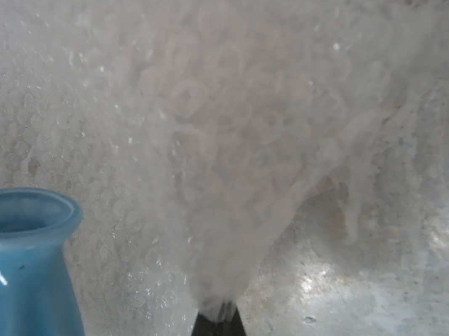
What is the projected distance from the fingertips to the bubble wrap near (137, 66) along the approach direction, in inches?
2.6in.
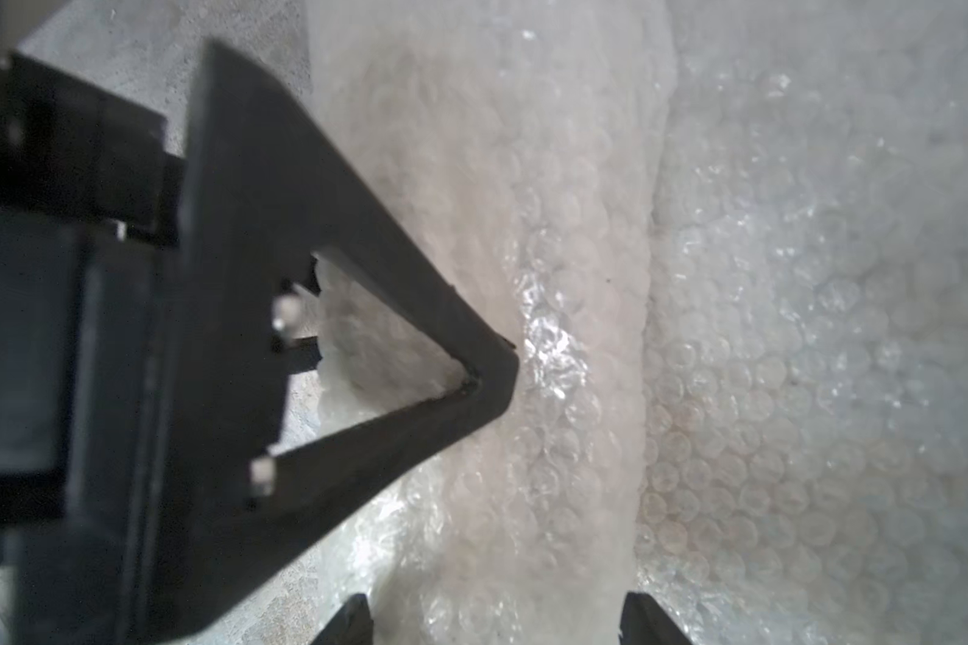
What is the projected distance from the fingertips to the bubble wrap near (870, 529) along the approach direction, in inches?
1.3in.
